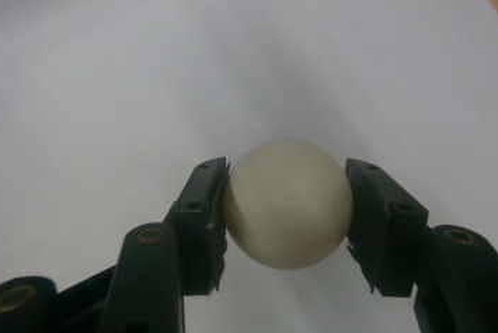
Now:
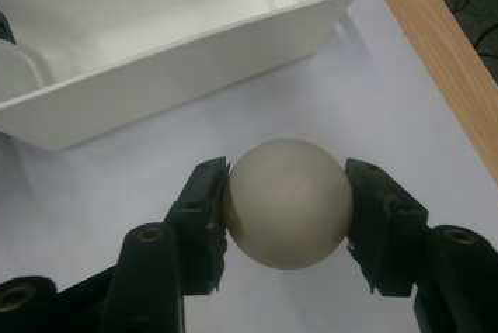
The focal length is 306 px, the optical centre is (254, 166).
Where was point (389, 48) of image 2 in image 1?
out of view
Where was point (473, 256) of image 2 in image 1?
on the gripper
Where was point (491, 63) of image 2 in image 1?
out of view
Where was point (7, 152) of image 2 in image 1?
out of view
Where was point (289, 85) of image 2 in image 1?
out of view
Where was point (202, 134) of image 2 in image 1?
out of view
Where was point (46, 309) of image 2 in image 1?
on the gripper
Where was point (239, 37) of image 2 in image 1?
out of view
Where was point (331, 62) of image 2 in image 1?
out of view
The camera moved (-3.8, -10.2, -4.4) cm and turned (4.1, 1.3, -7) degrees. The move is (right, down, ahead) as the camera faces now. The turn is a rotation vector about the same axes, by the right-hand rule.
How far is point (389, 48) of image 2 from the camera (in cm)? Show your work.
In image 1: out of view, so can't triangulate
Estimated depth ≈ 31.9 cm
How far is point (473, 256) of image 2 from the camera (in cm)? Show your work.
In image 1: it moves with the camera, so can't triangulate
Estimated depth ≈ 6.0 cm
